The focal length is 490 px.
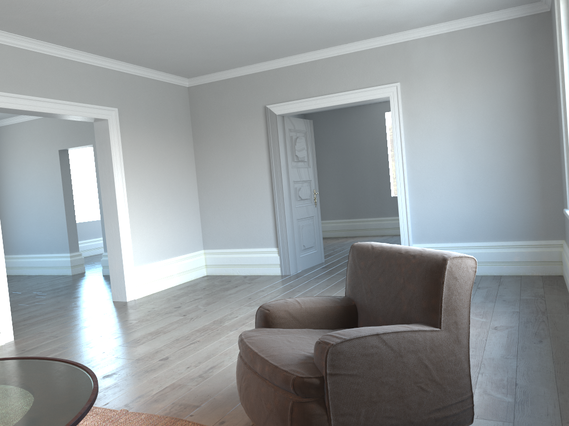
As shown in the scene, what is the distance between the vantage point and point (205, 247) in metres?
6.96

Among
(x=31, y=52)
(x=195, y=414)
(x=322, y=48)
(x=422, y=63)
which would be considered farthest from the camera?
(x=322, y=48)

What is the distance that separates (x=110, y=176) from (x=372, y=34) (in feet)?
10.9

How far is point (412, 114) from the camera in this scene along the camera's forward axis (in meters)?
5.56

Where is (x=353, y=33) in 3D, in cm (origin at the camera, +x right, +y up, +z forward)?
(75, 192, 536)

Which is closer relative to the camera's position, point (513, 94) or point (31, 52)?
point (31, 52)

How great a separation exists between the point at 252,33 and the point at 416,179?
7.88 ft

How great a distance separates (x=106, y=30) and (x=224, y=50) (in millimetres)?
1389

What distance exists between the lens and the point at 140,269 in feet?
19.0

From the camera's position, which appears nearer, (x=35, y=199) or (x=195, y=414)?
(x=195, y=414)

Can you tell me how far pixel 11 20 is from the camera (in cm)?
414

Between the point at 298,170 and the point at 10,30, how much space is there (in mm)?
3662

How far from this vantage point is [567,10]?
143 inches

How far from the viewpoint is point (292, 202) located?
256 inches

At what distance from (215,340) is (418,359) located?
2164 millimetres

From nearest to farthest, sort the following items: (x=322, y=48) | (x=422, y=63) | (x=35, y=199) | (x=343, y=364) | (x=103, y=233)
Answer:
(x=343, y=364)
(x=422, y=63)
(x=322, y=48)
(x=103, y=233)
(x=35, y=199)

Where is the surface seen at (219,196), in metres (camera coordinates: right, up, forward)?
(-0.90, 0.19, 6.79)

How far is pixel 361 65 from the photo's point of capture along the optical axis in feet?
18.9

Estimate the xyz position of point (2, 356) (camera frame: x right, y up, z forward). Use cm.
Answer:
(-222, -116, 389)

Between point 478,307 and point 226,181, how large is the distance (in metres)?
3.75

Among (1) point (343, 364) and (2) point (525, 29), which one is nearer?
(1) point (343, 364)

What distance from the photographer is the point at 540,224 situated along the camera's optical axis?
5.08 metres

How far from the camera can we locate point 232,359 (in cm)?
335
